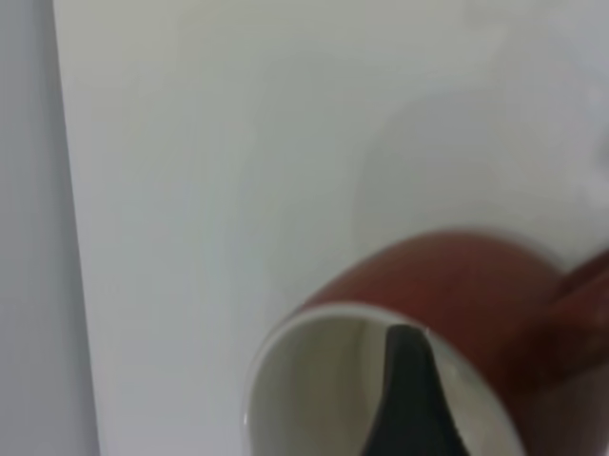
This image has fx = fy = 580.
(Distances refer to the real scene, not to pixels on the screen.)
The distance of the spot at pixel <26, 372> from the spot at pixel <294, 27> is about 0.269 meters.
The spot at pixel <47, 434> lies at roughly 0.375 meters from the camera.
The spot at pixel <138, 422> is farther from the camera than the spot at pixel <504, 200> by 0.137 meters.
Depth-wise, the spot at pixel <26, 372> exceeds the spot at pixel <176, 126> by 0.064 meters.
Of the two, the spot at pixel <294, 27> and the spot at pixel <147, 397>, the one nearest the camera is the spot at pixel <294, 27>.
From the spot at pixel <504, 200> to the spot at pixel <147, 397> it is 0.235 meters.
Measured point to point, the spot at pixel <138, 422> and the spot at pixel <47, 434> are 0.073 meters apart.
